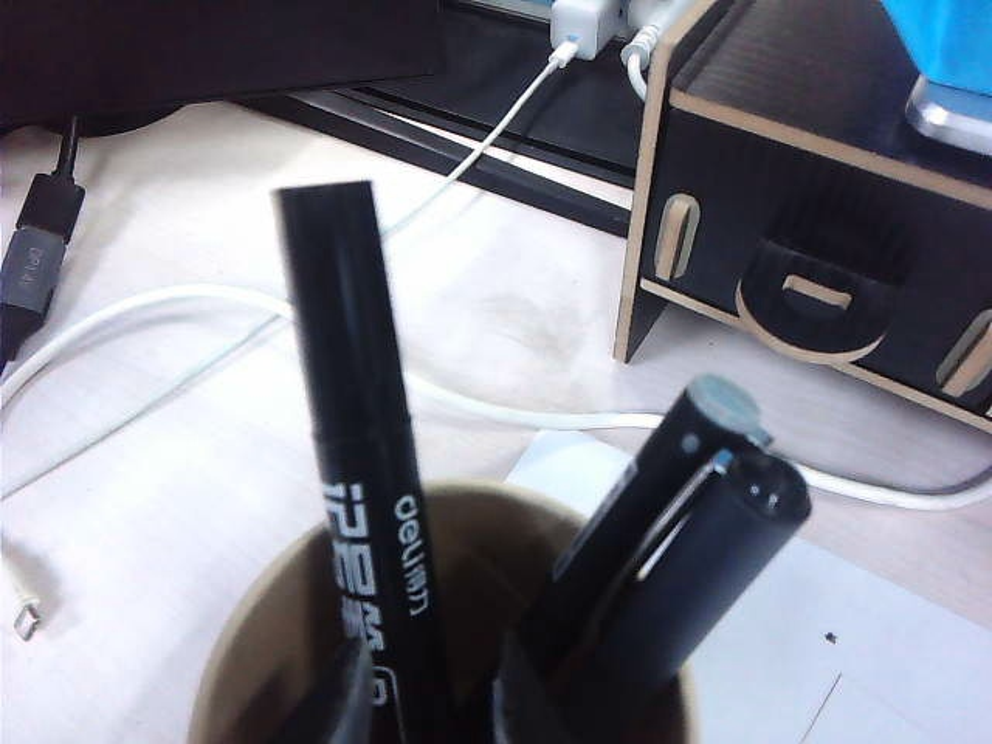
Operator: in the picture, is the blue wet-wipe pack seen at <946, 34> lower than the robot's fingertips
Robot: No.
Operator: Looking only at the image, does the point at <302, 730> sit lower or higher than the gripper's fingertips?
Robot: The point at <302, 730> is lower in the image.
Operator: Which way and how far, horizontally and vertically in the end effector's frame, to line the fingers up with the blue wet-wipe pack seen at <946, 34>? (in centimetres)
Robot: Move 10.0 centimetres to the right and 6.4 centimetres up.
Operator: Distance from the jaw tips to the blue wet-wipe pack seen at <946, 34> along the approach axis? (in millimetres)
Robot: 104 millimetres.
